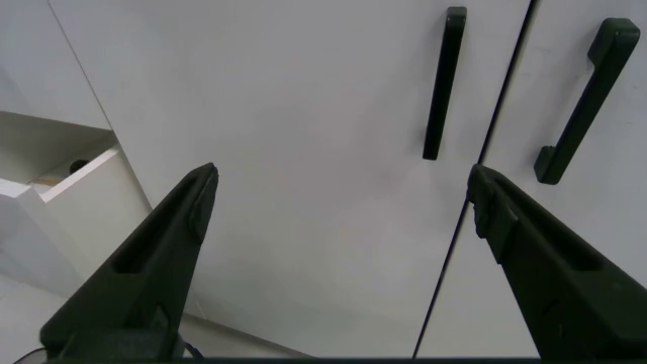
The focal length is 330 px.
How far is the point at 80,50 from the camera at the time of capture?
313 mm

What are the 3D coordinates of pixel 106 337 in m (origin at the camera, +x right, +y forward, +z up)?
(-0.039, 0.059, -0.028)

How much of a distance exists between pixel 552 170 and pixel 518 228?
0.166 m

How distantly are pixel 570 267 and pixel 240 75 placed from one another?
10.11 inches

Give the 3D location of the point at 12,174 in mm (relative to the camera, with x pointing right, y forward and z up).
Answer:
(-551, 579, 18)

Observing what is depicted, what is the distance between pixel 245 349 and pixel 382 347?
291 millimetres

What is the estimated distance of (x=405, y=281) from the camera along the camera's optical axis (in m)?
0.371

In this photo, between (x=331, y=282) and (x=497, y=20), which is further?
(x=331, y=282)

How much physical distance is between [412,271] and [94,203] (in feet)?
1.287

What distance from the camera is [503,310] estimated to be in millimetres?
345

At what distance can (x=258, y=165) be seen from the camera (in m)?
0.332

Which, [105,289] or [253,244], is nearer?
[105,289]

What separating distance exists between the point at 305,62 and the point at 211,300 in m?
0.507

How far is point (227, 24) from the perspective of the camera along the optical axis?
0.247 m

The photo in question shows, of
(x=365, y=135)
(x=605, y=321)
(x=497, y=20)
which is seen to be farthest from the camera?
(x=365, y=135)

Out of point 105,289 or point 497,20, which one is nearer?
point 105,289

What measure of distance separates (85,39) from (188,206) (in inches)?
12.18

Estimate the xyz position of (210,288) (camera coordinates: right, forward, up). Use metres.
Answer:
(-0.193, 0.568, -0.182)

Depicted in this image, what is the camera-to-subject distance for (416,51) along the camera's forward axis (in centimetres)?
21.6

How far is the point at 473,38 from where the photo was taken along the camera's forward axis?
7.98 inches

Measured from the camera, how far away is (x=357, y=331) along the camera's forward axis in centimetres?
47.7

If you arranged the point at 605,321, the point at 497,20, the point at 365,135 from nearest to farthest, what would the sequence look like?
the point at 605,321, the point at 497,20, the point at 365,135

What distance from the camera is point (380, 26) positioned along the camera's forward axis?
8.41 inches
